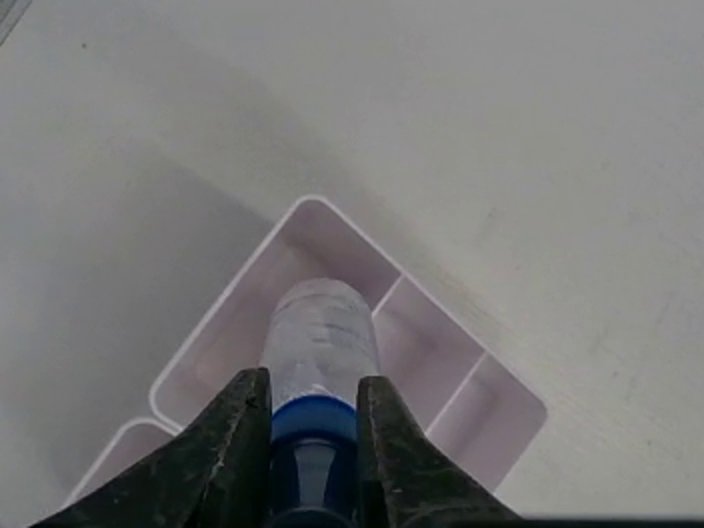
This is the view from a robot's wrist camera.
The z-distance from the camera to the point at column 275, row 159 is 41.3 cm.
The 3D distance between the point at column 77, row 279 and the point at column 415, row 437 comes to 32.9 cm.
Seen from the camera, the point at column 475, row 251 lies further off than the point at column 415, row 437 by about 31.4 cm.
The camera's distance to the point at column 441, row 335 comes out to 36.6 cm.
Measured from the camera, the point at column 549, row 257 is 42.5 cm away.
The estimated depth of the point at column 77, row 279 from the camera is 40.1 cm.
From where the picture was taken, the point at column 561, row 249 is about 42.6 cm away.
